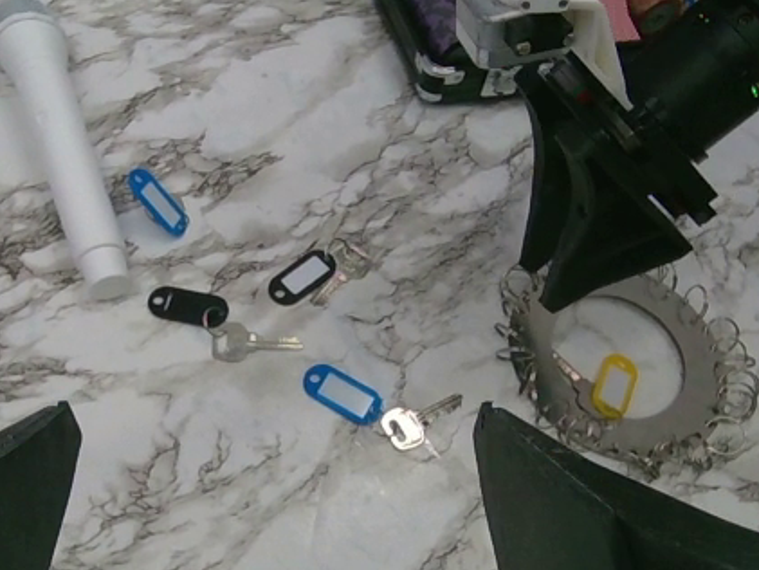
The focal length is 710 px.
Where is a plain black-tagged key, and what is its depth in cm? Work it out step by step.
Position in the image: (177, 305)
Edges: (148, 299), (228, 315)
Span in the image = √((228 − 148)² + (315 − 299)²) = 82 px
Real span ≈ 4.9 cm
Depth = focal length × real span ÷ span in the image = 710 × 4.9 ÷ 82 = 42.4 cm
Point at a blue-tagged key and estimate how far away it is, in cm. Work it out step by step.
Position in the image: (164, 210)
Edges: (130, 174), (186, 230)
Span in the image = √((186 − 130)² + (230 − 174)²) = 79 px
Real span ≈ 4.8 cm
Depth = focal length × real span ÷ span in the image = 710 × 4.8 ÷ 79 = 43.1 cm
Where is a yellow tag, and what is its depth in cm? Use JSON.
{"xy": [617, 377], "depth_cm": 43.3}
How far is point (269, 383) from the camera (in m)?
0.407
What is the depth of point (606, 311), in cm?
45.9
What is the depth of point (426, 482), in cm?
38.9
